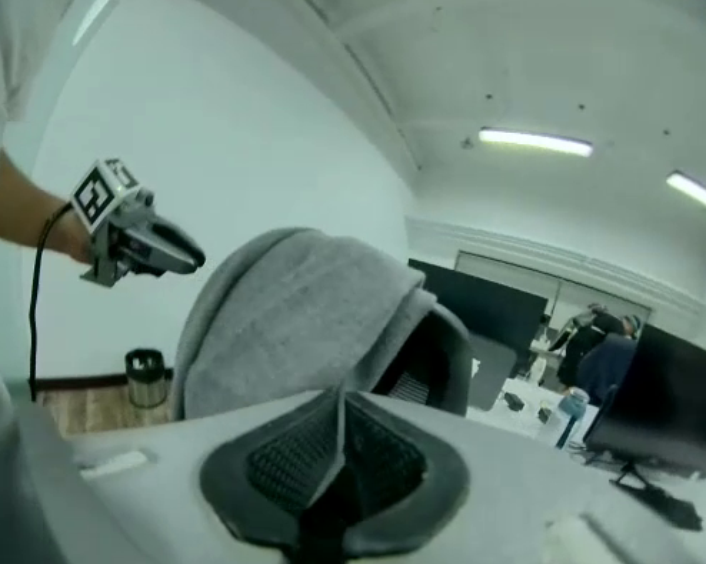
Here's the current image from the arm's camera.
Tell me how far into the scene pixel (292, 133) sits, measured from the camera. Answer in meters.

1.612 m or so.

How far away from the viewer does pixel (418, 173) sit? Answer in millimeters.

That's 3895 mm.

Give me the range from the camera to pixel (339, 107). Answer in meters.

1.964 m from the camera.

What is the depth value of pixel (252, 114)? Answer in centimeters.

It's about 129.0 cm away.

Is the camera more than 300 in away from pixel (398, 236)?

nope

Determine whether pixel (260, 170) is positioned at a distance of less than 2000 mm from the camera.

yep

